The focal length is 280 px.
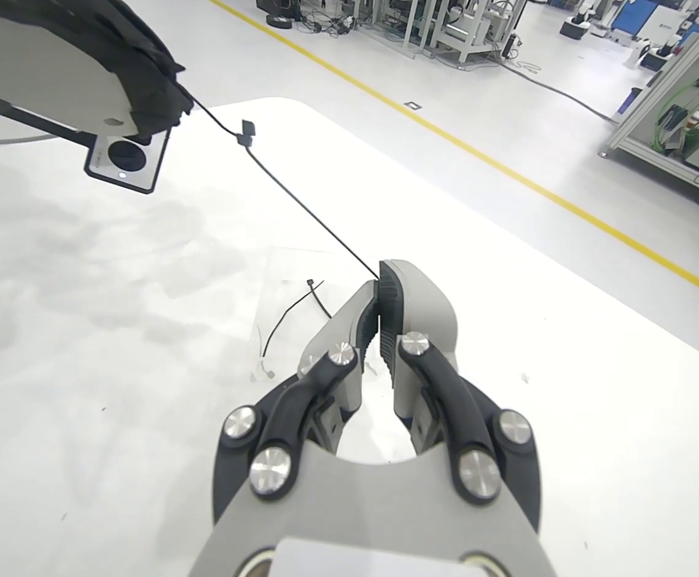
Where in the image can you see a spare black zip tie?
(287,311)

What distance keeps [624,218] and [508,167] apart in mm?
830

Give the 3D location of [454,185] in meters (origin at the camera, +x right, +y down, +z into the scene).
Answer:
(0.663, -0.643, 1.615)

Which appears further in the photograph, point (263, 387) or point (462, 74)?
point (462, 74)

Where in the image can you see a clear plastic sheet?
[287, 264]

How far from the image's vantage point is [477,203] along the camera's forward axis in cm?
154.6

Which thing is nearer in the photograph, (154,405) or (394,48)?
(154,405)

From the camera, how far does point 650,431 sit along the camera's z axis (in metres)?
0.21

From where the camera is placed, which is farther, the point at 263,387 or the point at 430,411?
the point at 263,387

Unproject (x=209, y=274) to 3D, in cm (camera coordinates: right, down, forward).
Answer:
(-12.2, -1.3, 25.6)

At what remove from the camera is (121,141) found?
186mm

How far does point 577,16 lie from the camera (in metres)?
3.94

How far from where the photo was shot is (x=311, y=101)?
1.97 metres

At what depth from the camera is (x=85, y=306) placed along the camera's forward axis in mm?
227

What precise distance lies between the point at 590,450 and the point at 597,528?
5.0 centimetres

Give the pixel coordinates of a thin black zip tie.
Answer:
[309, 211]

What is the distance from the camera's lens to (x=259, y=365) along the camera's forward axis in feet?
0.70

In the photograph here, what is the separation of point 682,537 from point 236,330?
0.36 metres

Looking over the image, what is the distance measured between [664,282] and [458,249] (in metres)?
1.92

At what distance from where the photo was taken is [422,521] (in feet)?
0.17
